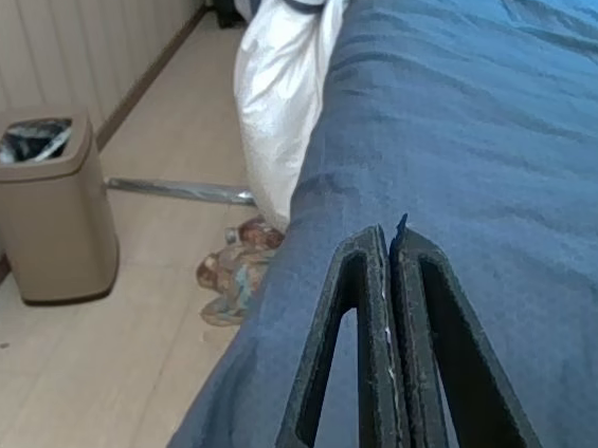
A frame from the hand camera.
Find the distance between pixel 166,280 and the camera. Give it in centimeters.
109.7 centimeters.
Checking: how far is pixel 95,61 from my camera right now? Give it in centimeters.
141.9 centimeters.
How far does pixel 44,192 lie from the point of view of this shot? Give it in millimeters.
970 millimeters.
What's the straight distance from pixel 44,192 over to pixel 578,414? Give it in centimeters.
80.6 centimeters.
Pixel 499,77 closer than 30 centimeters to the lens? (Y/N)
N.
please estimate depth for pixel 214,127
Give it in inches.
58.4 inches.
